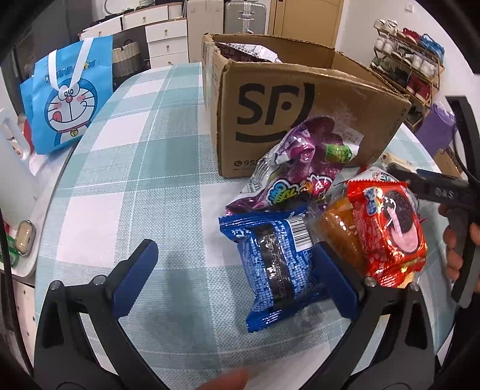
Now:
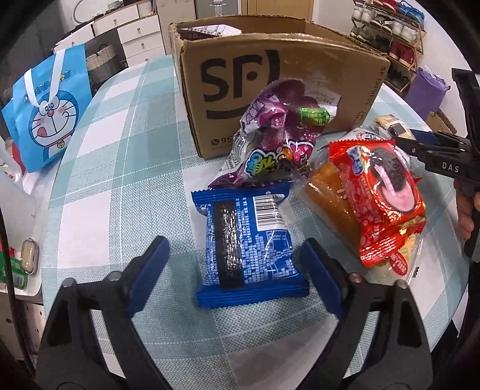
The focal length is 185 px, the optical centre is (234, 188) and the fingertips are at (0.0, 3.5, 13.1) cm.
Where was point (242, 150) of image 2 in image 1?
[265, 176]
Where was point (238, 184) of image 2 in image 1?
[257, 209]
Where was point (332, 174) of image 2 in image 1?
[345, 210]
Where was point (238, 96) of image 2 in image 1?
[269, 123]
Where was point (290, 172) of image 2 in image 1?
[306, 203]
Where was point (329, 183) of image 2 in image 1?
[342, 218]
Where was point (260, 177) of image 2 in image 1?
[279, 206]
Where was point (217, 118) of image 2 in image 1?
[245, 141]
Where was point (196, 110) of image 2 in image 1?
[227, 130]
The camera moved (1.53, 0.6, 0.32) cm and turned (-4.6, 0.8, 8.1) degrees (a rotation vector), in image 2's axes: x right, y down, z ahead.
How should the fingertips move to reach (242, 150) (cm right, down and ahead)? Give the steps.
Match in image 1: (265, 176)
Lens distortion: small
Without the rotation = (265, 176) rotated by (4.6, -0.8, -8.1) degrees = (260, 157)
Parallax in x = 260 - 242 = 18 px
Pixels from centre = 260 - 234 = 26 px
Depth = (focal length * move right - pixels from centre * move ahead) / parallax = (185 * 1.53 - 26 * 0.32) / 18 = (283.05 - 8.32) / 18 = 274.73 / 18 = 15.3 cm
Right of the camera = (x - centre x) * depth / focal length = (242 - 234) * 15.3 / 185 = 0.7 cm
Down from the camera = (y - centre y) * depth / focal length = (150 - 188) * 15.3 / 185 = -3.1 cm
From the fingertips = (right, down, depth) - fingertips = (0.7, -3.1, 15.3) - (0.0, 3.5, 13.1) = (0.7, -6.6, 2.2) cm
Between the fingers? no
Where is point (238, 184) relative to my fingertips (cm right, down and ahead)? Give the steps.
Match in image 1: (257, 209)
Lens distortion: small
Without the rotation = (257, 209) rotated by (4.6, -0.8, -8.1) degrees = (256, 191)
Parallax in x = 256 - 238 = 18 px
Pixels from centre = 256 - 234 = 22 px
Depth = (focal length * move right - pixels from centre * move ahead) / parallax = (185 * 1.53 - 22 * 0.32) / 18 = (283.05 - 7.04) / 18 = 276.01 / 18 = 15.3 cm
Right of the camera = (x - centre x) * depth / focal length = (238 - 234) * 15.3 / 185 = 0.3 cm
Down from the camera = (y - centre y) * depth / focal length = (184 - 188) * 15.3 / 185 = -0.3 cm
From the fingertips = (right, down, depth) - fingertips = (0.3, -0.3, 15.3) - (0.0, 3.5, 13.1) = (0.3, -3.8, 2.2) cm
Between the fingers? no
